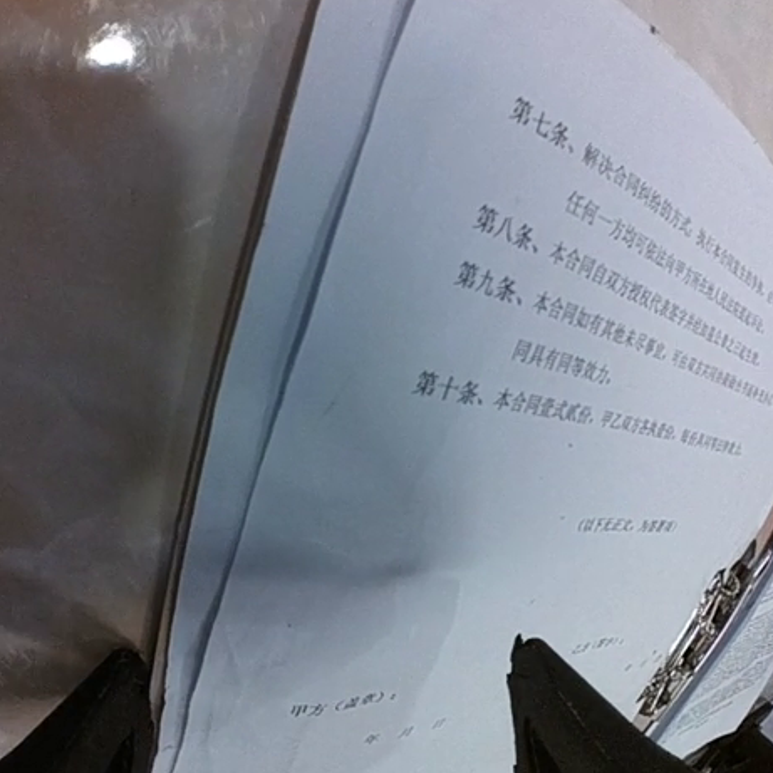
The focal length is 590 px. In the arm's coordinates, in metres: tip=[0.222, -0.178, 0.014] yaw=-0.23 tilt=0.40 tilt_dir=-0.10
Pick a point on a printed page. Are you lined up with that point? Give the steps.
Printed page: pixel (565, 368)
Where the gripper would land: (309, 643)
Gap right in the picture ≈ 0.051 m
Gap up in the picture ≈ 0.045 m
Picture right, in the arm's axes = (cos(yaw), sin(yaw)) = (cos(-0.23), sin(-0.23)) = (0.974, -0.228)
Picture up, in the arm's axes = (-sin(yaw), cos(yaw)) = (0.228, 0.974)
Move = gap right × picture right + gap up × picture up = 0.051 × (0.974, -0.228) + 0.045 × (0.228, 0.974) = (0.060, 0.032) m
Goal = tip + move = (0.222, -0.178) + (0.060, 0.032) = (0.282, -0.146) m
Length of the move = √(0.060² + 0.032²) = 0.068 m
Lined up (within 0.02 m)? 0.068 ≥ 0.02, so no
